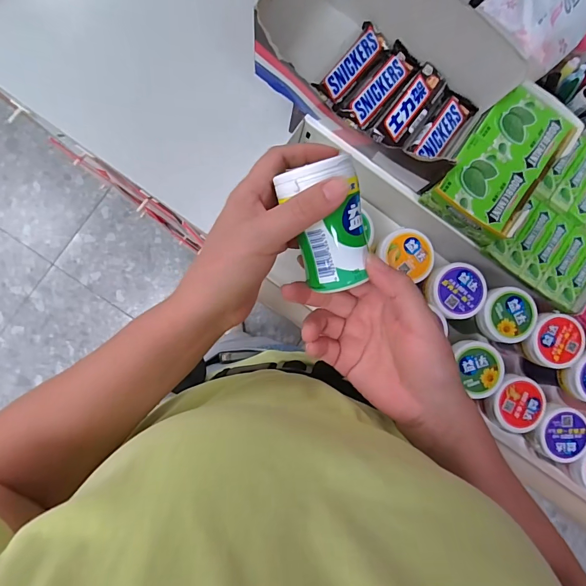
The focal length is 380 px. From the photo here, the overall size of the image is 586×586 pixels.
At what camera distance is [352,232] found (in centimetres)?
24.8

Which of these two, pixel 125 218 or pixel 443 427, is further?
pixel 125 218

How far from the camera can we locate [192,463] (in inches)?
6.51

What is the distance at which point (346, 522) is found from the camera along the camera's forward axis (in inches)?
6.64

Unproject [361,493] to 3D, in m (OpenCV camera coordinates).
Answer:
(0.033, 0.096, 0.182)

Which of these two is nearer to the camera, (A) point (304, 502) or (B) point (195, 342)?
(A) point (304, 502)

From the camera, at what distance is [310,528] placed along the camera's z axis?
0.528ft

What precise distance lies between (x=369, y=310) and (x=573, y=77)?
12.22 inches

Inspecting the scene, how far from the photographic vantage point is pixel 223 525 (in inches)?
5.75

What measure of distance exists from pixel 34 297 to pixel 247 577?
132.3cm

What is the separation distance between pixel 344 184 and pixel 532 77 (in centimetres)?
26.0

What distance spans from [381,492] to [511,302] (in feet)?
0.870

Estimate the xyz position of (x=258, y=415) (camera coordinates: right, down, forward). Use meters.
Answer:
(-0.020, 0.072, 0.223)

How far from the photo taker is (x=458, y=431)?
262 millimetres

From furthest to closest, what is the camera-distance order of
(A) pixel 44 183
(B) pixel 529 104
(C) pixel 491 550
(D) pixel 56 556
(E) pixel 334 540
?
(A) pixel 44 183 > (B) pixel 529 104 > (C) pixel 491 550 > (E) pixel 334 540 > (D) pixel 56 556

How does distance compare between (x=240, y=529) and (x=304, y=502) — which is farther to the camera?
(x=304, y=502)

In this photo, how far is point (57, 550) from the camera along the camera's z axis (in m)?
0.134

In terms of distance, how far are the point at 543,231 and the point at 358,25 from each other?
0.909 feet

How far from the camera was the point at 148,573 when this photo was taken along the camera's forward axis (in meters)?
0.127

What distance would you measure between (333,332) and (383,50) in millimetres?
283

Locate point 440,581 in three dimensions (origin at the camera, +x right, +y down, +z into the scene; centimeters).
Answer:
(6.2, 12.1, 15.9)

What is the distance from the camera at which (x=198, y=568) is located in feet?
0.430

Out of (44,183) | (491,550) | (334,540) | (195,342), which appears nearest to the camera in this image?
(334,540)
